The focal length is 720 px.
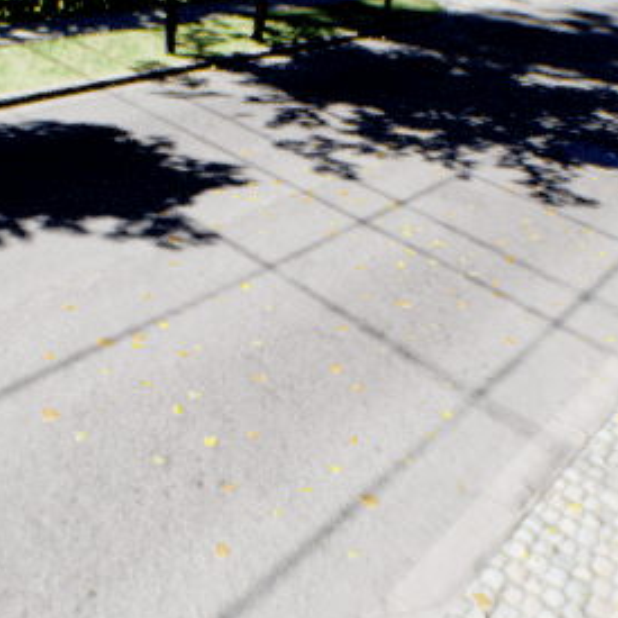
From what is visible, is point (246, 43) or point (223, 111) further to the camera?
point (246, 43)

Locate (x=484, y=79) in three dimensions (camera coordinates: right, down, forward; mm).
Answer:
(3655, -4807, 15427)

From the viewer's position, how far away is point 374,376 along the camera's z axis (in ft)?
22.2

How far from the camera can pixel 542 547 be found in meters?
5.42

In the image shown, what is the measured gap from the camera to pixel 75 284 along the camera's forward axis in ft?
23.5

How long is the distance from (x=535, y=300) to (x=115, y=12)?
1124 centimetres

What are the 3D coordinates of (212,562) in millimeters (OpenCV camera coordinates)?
(-665, 1732, 4833)

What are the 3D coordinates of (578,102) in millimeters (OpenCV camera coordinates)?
(5485, -4214, 15086)

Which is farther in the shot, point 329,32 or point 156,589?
point 329,32

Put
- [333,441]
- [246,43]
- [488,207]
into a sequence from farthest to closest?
[246,43]
[488,207]
[333,441]

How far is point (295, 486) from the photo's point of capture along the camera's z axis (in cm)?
551

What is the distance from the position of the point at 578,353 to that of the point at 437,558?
3.33 metres

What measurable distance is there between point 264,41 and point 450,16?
7217 mm

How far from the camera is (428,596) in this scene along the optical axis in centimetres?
491

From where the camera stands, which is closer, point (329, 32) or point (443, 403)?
point (443, 403)

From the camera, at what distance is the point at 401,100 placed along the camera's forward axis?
13515 millimetres

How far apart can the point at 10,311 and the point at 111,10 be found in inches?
416

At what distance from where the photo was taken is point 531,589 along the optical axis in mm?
5093

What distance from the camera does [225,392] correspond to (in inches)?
246

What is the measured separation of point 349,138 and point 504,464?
6877 mm

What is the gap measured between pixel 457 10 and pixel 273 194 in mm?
13887

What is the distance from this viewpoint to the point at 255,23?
14660 mm

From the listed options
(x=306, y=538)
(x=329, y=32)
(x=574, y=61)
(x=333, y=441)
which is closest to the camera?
(x=306, y=538)
